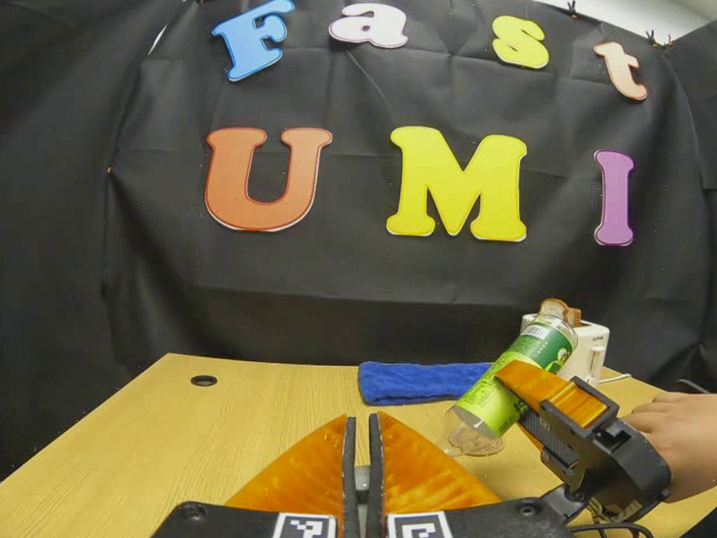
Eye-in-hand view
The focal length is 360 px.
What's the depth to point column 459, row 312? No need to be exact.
78 centimeters or so.
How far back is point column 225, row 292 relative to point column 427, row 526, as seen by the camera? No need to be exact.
70 centimeters, approximately.
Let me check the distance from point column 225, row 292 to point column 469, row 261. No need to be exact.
My estimate is 56 centimeters.
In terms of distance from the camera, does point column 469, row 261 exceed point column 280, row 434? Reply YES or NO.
YES
